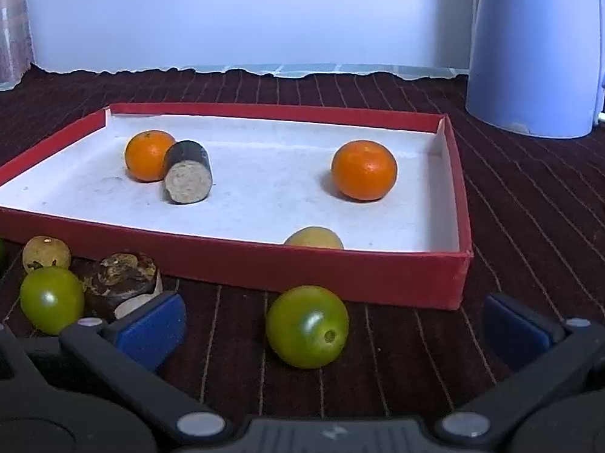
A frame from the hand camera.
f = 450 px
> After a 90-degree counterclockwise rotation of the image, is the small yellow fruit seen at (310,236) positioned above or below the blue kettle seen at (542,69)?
Below
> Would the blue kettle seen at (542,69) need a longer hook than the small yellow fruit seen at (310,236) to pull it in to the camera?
Yes
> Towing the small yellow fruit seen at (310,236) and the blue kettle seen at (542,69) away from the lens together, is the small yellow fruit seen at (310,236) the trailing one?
Yes
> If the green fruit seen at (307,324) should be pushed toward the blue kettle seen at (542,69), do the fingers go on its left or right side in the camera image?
Left
